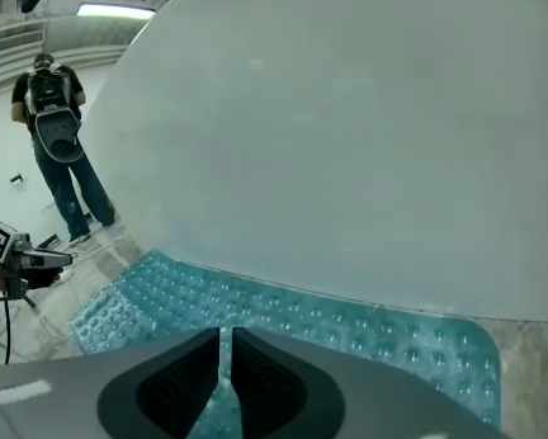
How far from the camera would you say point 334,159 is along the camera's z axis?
243 millimetres

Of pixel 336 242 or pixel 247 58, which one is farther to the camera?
pixel 336 242

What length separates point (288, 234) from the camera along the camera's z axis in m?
0.333

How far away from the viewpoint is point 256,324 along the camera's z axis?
0.317 meters

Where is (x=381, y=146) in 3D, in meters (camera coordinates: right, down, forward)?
(0.126, -0.084, 0.213)

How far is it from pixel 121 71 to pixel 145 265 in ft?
1.893

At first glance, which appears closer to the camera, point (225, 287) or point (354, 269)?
point (354, 269)

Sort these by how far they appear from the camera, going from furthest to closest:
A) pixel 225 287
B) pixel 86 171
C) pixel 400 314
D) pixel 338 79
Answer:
1. pixel 86 171
2. pixel 225 287
3. pixel 400 314
4. pixel 338 79

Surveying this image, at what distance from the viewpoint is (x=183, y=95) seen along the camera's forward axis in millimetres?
272

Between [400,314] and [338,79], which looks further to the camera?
[400,314]

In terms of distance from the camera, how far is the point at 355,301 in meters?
0.335

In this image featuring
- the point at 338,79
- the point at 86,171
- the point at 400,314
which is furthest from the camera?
the point at 86,171

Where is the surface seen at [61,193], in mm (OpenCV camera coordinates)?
(-1684, -265, 959)

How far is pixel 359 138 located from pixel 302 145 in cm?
7.1

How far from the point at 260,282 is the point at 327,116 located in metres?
0.345

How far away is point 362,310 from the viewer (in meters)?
0.303

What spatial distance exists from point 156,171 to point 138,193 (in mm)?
163

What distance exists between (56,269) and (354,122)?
0.585 metres

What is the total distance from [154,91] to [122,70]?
0.411 ft

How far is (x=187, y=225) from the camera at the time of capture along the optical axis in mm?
452

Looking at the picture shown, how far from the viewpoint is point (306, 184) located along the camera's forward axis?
27.6cm

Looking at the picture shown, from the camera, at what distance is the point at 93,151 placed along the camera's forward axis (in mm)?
504

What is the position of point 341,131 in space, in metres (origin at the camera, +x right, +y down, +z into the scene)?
(0.083, -0.104, 0.223)
